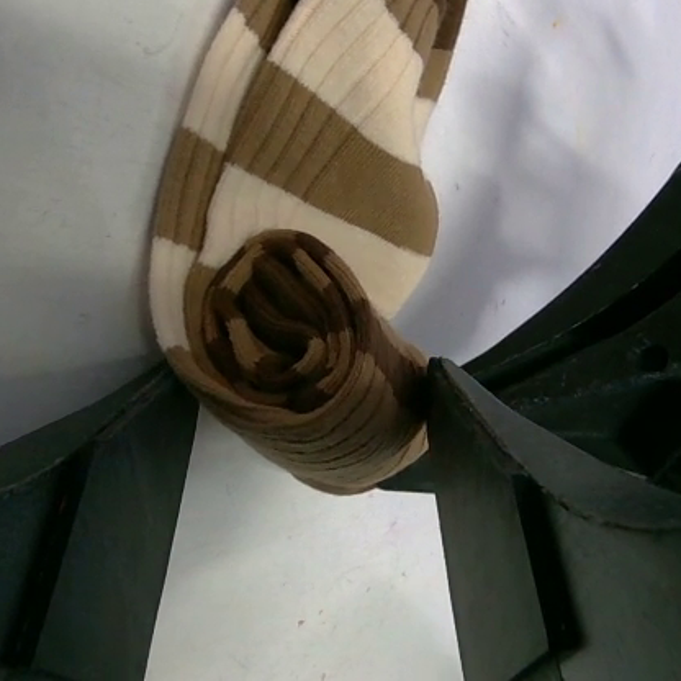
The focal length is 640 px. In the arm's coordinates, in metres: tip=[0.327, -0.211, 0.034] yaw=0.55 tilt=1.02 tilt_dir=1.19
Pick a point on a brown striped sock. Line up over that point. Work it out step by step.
Brown striped sock: pixel (298, 215)
Going straight down, the gripper lands at: (230, 338)
Gap right in the picture ≈ 0.011 m
Gap up in the picture ≈ 0.033 m
Picture right, in the arm's axes = (cos(yaw), sin(yaw)) = (cos(0.55), sin(0.55)) = (0.853, 0.523)
Picture up, in the arm's axes = (-sin(yaw), cos(yaw)) = (-0.523, 0.853)
Move = gap right × picture right + gap up × picture up = 0.011 × (0.853, 0.523) + 0.033 × (-0.523, 0.853) = (-0.008, 0.034) m
Goal = tip + move = (0.327, -0.211) + (-0.008, 0.034) = (0.319, -0.177) m
Length of the move = √((-0.008)² + 0.034²) = 0.035 m
Lined up already (within 0.02 m)? 0.035 ≥ 0.02, so no
